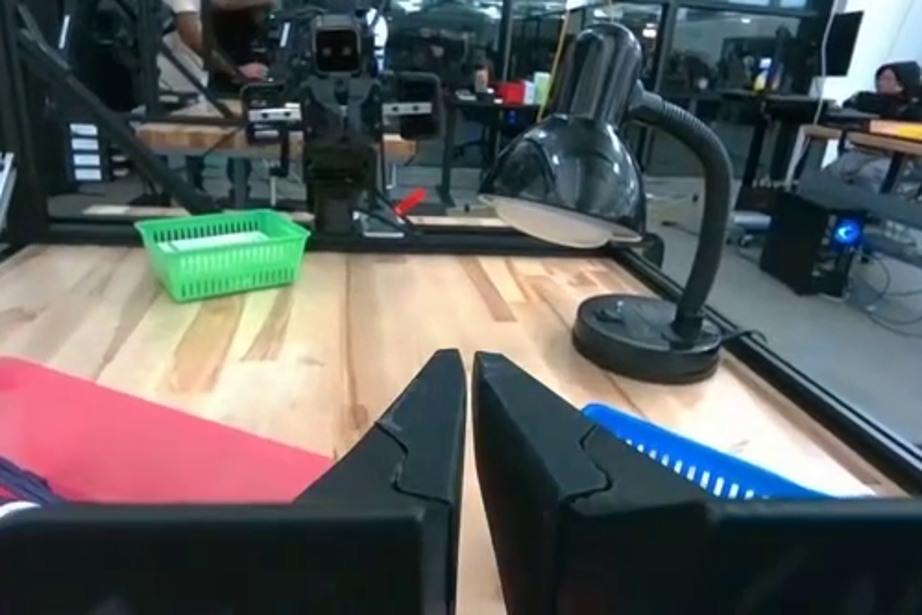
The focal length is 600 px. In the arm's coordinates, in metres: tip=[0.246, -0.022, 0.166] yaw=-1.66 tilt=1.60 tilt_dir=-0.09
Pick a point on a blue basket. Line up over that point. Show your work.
Blue basket: pixel (734, 479)
Where the gripper would land: below the image
Gap right in the image: about 0.153 m
Gap up in the image: about 0.157 m
Image right, in the arm's axes = (cos(yaw), sin(yaw)) = (cos(-1.66), sin(-1.66)) = (-0.089, -0.996)
Image up, in the arm's axes = (-sin(yaw), cos(yaw)) = (0.996, -0.089)
Move = gap right * image right + gap up * image up = 0.153 * (-0.089, -0.996) + 0.157 * (0.996, -0.089) = (0.143, -0.166) m
Goal = tip + move = (0.246, -0.022) + (0.143, -0.166) = (0.389, -0.188) m
Length of the move = sqrt(0.143^2 + (-0.166)^2) = 0.219 m
Lined up already (within 0.02 m)? 0.219 >= 0.02, so no
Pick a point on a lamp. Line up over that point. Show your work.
Lamp: pixel (562, 183)
Where the gripper would land: below the image
Gap right in the image: about 0.090 m
Gap up in the image: about 0.331 m
Image right, in the arm's axes = (cos(yaw), sin(yaw)) = (cos(-1.66), sin(-1.66)) = (-0.089, -0.996)
Image up, in the arm's axes = (-sin(yaw), cos(yaw)) = (0.996, -0.089)
Move = gap right * image right + gap up * image up = 0.090 * (-0.089, -0.996) + 0.331 * (0.996, -0.089) = (0.322, -0.119) m
Goal = tip + move = (0.246, -0.022) + (0.322, -0.119) = (0.568, -0.141) m
Length of the move = sqrt(0.322^2 + (-0.119)^2) = 0.343 m
Lined up already (within 0.02 m)? 0.343 >= 0.02, so no
